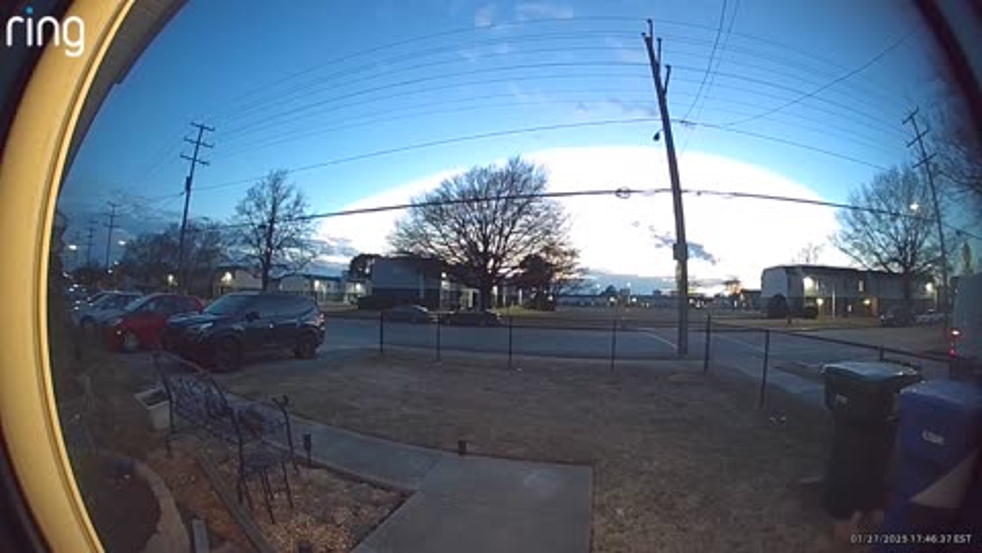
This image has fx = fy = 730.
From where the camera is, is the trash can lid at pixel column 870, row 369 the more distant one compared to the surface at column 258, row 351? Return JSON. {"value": false}
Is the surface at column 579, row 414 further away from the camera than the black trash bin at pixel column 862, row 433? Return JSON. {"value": true}
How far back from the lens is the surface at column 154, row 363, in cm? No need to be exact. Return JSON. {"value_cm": 524}
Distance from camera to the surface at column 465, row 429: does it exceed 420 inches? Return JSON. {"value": false}
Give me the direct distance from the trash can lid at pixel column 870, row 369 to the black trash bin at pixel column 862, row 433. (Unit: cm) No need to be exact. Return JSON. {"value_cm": 43}
